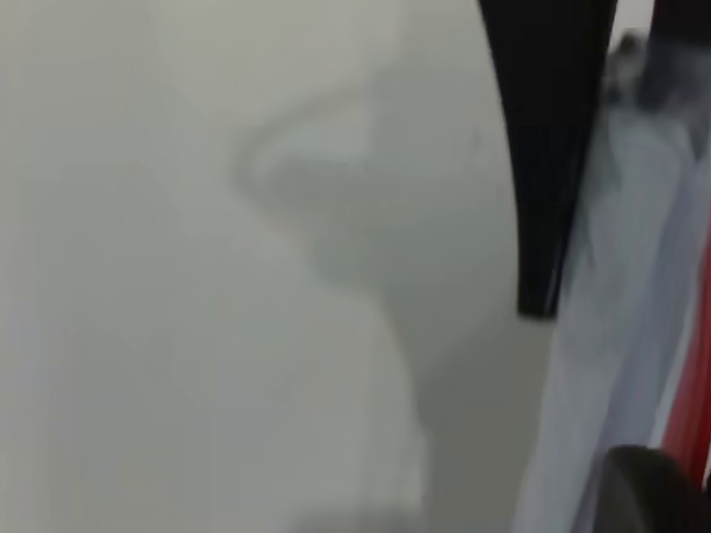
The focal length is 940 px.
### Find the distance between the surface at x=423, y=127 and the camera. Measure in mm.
356

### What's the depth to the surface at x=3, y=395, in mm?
333

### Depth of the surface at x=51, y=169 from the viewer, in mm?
357

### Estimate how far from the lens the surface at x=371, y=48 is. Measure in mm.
366

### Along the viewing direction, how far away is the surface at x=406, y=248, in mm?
343

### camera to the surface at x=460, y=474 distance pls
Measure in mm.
319

